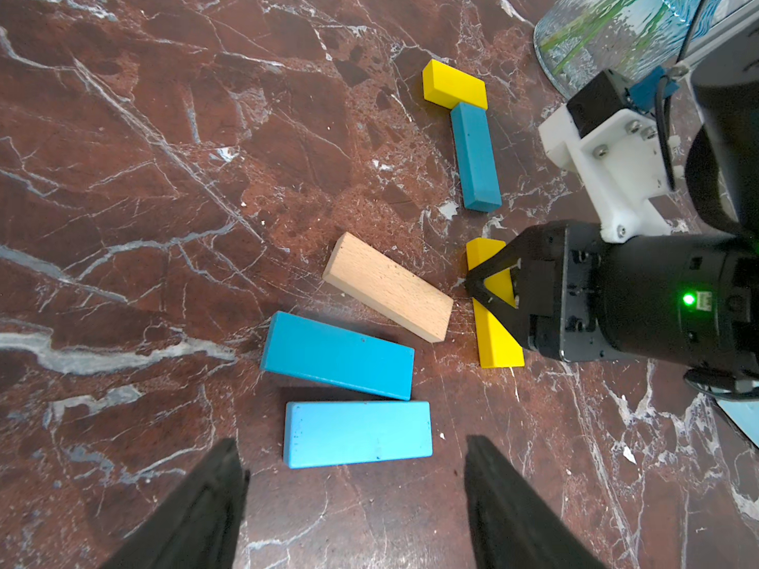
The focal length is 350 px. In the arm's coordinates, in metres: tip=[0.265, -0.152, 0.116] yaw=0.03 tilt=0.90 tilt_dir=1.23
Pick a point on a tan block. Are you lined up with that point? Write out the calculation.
Tan block: at (387, 286)
Spot straight below the gripper: (268, 425)
Gap right in the image ≈ 0.066 m
Gap up in the image ≈ 0.076 m
Image right, in the arm's axes = (cos(yaw), sin(yaw)) = (cos(0.03), sin(0.03)) = (1.000, 0.030)
Image up, in the arm's axes = (-sin(yaw), cos(yaw)) = (-0.030, 1.000)
Move = gap right · image right + gap up · image up = 0.066 · (1.000, 0.030) + 0.076 · (-0.030, 1.000) = (0.064, 0.078) m
Target = tip + move = (0.265, -0.152) + (0.064, 0.078) = (0.329, -0.074) m
Length of the move = √(0.064² + 0.078²) = 0.101 m
Lined up (within 0.02 m)? 0.101 ≥ 0.02, so no
